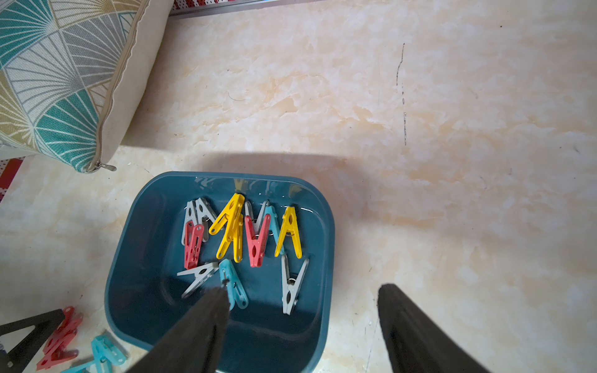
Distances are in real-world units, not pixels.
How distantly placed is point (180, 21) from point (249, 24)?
0.596 ft

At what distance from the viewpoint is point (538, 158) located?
0.214m

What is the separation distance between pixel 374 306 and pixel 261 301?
12.3cm

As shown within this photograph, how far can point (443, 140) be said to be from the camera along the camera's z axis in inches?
9.60

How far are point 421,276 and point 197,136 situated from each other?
1.177ft

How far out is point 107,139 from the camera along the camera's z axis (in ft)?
0.914

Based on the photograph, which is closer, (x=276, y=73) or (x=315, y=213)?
(x=315, y=213)

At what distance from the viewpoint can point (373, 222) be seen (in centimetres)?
23.6

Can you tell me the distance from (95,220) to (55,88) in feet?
0.665

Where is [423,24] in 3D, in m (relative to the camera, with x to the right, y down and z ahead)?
(0.175, -0.210, 0.294)

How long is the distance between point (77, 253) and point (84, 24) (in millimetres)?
321

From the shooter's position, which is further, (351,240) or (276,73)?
(276,73)

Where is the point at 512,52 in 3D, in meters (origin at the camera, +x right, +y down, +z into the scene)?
(0.258, -0.148, 0.251)

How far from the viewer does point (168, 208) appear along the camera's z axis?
0.284m

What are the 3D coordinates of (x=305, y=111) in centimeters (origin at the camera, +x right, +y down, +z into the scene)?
(0.9, -9.9, 30.5)

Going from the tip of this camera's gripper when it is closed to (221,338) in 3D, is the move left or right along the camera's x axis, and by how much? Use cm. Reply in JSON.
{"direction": "left", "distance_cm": 3.5}

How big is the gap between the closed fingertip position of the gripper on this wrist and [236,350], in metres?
0.149

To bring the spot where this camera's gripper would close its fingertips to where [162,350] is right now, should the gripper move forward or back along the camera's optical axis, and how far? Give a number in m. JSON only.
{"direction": "back", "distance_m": 0.036}

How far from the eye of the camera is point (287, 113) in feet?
1.023

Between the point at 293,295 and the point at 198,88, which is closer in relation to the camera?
the point at 293,295

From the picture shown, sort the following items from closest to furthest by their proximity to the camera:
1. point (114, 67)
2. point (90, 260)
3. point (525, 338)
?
point (525, 338) < point (114, 67) < point (90, 260)

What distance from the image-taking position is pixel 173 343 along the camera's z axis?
61mm

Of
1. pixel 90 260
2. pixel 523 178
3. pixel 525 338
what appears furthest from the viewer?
pixel 90 260

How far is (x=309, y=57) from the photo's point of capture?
1.087ft

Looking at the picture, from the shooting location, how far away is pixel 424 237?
0.220m

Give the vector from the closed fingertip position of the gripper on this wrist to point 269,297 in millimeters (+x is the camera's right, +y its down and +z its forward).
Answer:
(-35, 70, 144)

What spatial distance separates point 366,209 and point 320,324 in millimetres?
123
